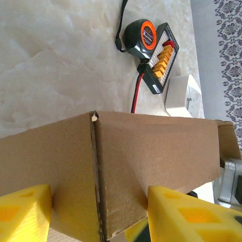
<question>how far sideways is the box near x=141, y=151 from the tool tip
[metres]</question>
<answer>Right 0.020 metres</answer>
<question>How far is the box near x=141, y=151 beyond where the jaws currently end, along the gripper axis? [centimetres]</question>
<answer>0.9 centimetres</answer>
